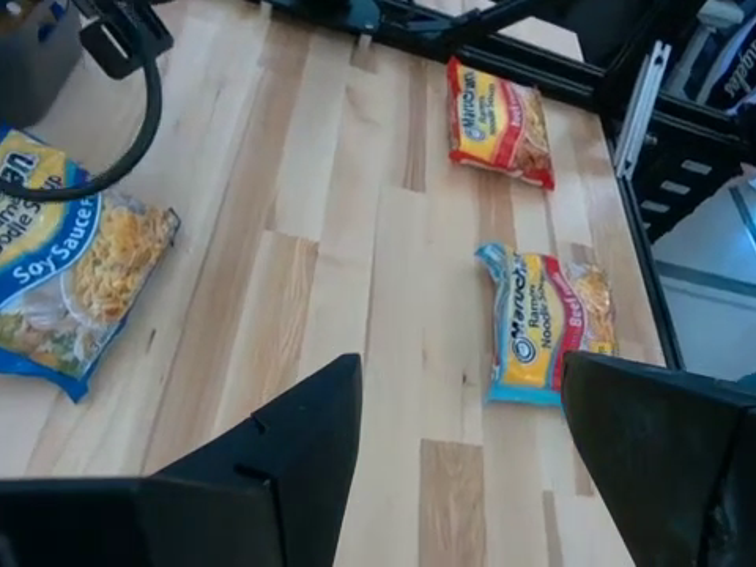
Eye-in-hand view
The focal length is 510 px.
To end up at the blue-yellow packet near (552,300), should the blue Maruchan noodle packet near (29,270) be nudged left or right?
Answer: right
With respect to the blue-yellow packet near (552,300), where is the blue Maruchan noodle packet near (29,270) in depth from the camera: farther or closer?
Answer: closer
